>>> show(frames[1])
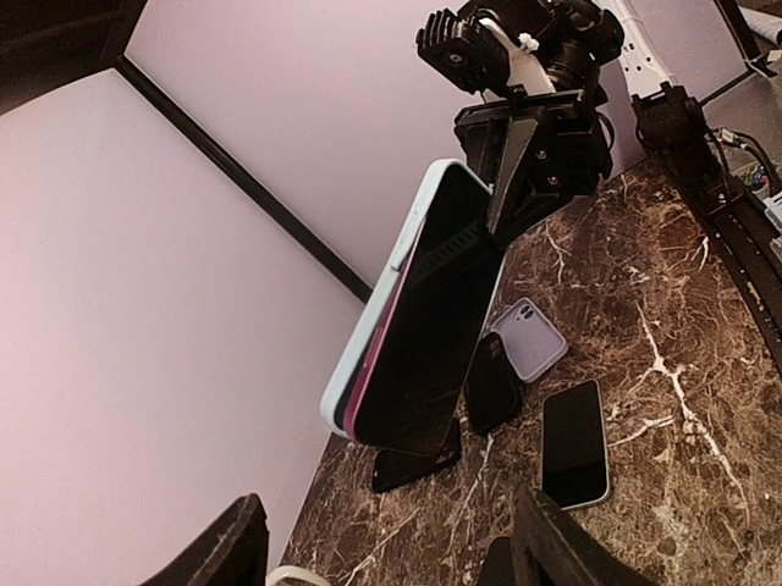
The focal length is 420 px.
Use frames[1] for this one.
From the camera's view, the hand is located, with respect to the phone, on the left.
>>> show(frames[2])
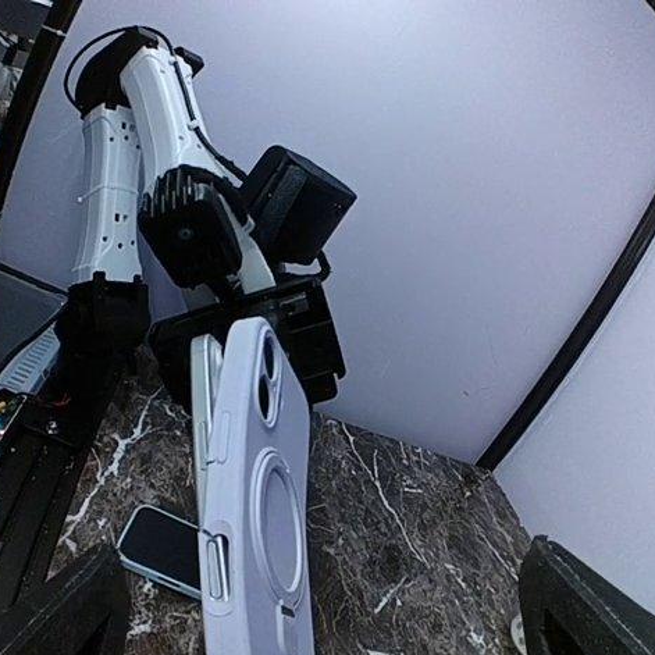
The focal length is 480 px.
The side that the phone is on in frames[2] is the left.
